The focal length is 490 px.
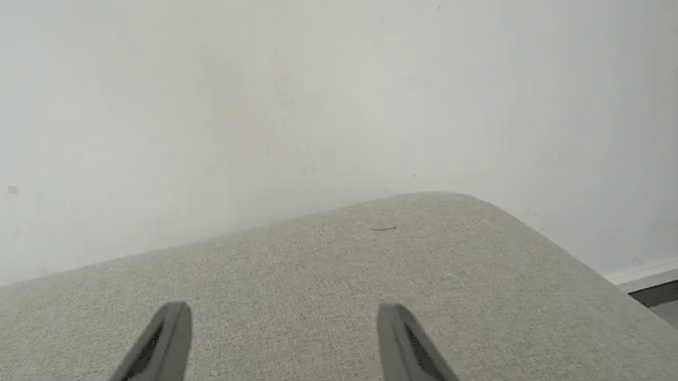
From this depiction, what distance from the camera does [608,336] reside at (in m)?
0.287

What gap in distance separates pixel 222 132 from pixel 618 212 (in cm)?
56.3

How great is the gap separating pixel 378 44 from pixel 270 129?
0.140 metres

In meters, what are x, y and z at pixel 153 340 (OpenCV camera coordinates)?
(-0.037, 0.030, 0.092)

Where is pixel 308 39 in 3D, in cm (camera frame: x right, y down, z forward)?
(-3.2, -14.9, 51.0)

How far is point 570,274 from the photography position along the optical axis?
0.348m

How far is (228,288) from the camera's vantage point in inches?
13.25

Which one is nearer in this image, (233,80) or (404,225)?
(404,225)

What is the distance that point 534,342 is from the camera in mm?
279

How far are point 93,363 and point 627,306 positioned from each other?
330 mm

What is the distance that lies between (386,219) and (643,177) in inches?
18.53

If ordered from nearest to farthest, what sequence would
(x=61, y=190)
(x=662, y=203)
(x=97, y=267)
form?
(x=97, y=267) < (x=61, y=190) < (x=662, y=203)

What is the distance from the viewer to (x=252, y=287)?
334 mm

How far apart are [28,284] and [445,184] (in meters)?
0.470

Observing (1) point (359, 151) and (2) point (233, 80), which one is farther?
(1) point (359, 151)

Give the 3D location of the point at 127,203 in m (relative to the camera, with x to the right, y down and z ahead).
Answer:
(-0.232, 0.013, 0.522)

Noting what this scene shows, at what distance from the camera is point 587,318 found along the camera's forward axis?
0.300 m

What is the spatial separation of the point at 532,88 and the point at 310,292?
41.2 centimetres

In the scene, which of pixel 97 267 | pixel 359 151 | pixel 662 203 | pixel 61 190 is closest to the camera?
pixel 97 267

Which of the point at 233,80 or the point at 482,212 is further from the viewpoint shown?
the point at 233,80

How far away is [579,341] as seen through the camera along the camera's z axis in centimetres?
28.0

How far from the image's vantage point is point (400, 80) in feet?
1.824

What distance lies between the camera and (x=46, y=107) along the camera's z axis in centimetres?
46.2
